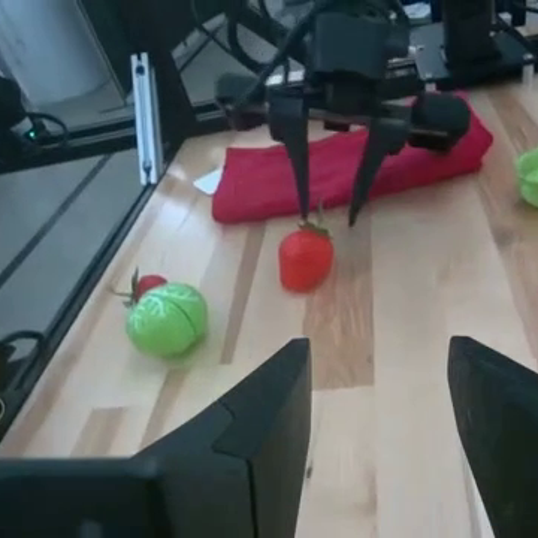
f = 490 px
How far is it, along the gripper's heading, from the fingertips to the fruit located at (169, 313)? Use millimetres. 173 millimetres.
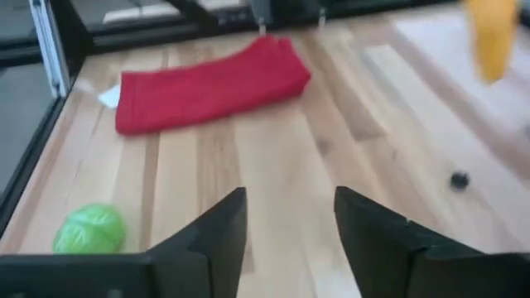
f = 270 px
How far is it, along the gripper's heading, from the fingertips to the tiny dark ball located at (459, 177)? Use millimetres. 132 millimetres.
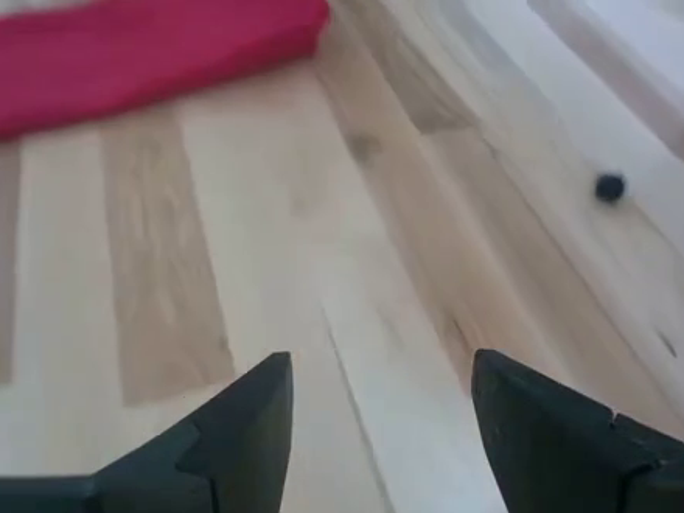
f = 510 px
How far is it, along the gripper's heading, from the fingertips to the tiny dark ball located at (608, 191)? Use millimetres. 163 millimetres.
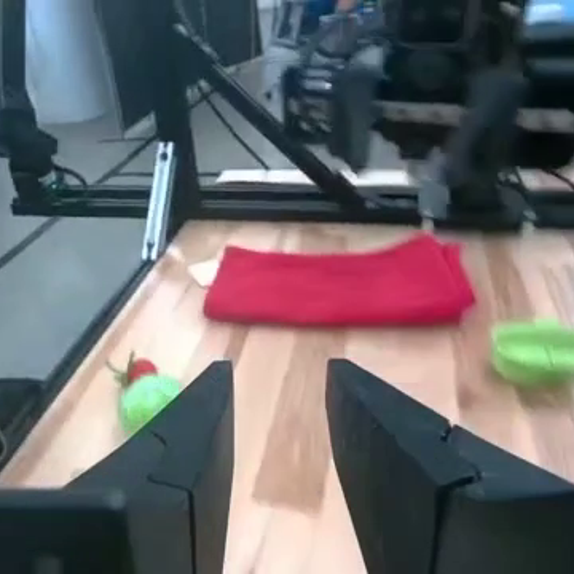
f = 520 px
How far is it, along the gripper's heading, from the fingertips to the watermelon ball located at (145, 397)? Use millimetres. 224 millimetres.
